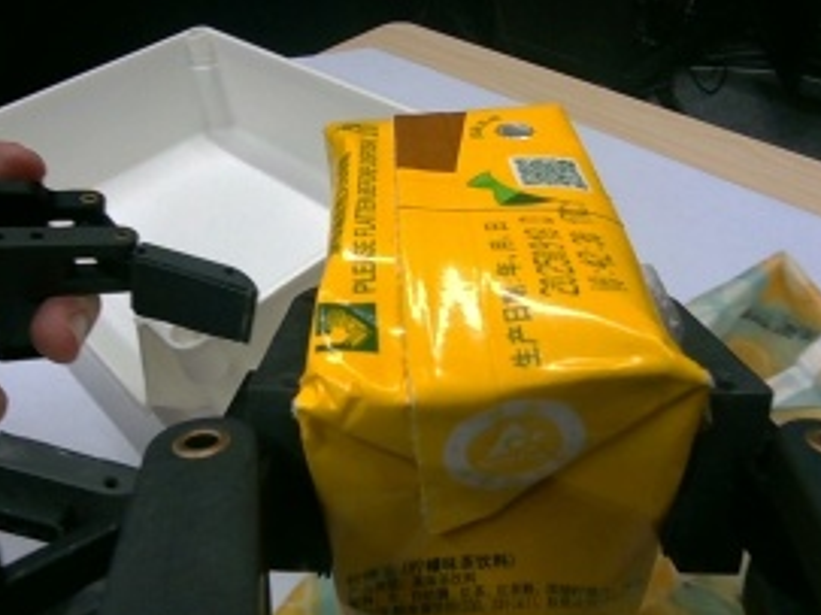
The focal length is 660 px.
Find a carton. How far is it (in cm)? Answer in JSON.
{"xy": [495, 383], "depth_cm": 6.3}
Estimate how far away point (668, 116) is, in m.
0.525
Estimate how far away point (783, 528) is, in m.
0.067
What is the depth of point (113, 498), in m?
0.135
